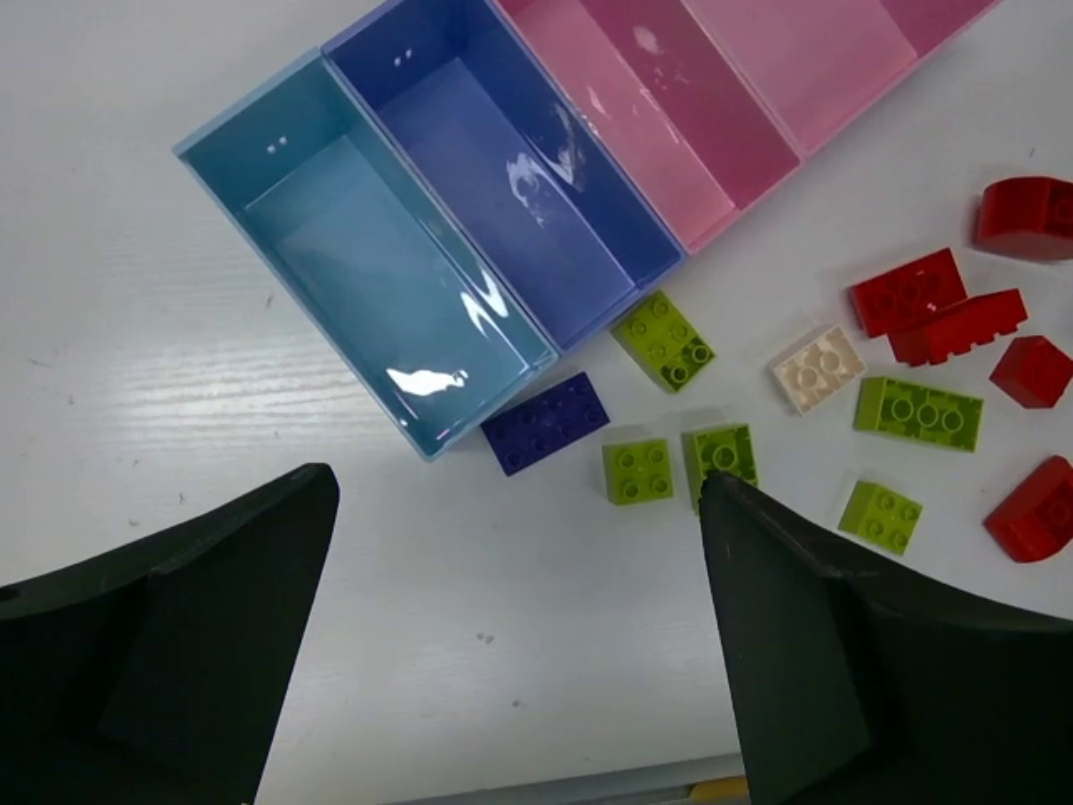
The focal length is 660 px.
**Tell me if the purple brick would slide into a 1.9 cm opening without touching the sides.
Options: No | Yes**
No

**Depth estimate for the purple brick, please.
Options: 34.8 cm | 49.0 cm | 97.5 cm | 69.1 cm**
34.8 cm

**Compute the real length of the purple brick.
Options: 6.2 cm | 2.7 cm | 4.1 cm**
6.2 cm

**depth from camera for the pink tray located at [710, 96]
Options: 10.5 cm | 18.6 cm | 32.7 cm**
32.7 cm

